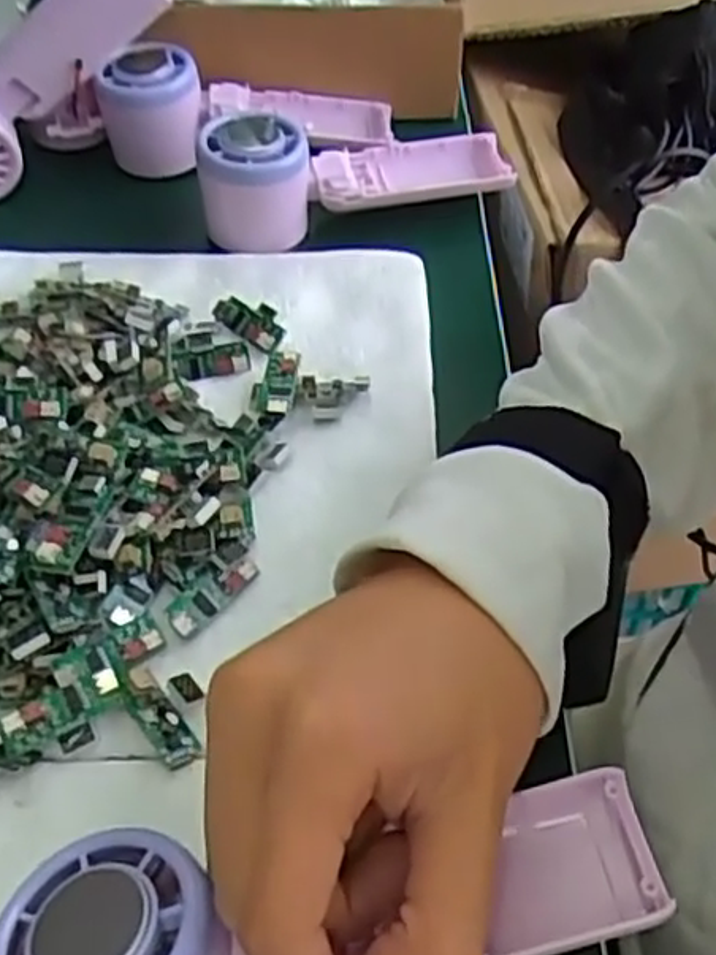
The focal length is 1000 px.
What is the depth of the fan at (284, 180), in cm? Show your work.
Endpoints: (198, 178), (515, 178)
True size ~ 16.7 cm
Apparent size = 515 - 198 = 317 px
Depth = focal length * true size / apparent size = 1000 * 16.7 / 317 = 52.7 cm
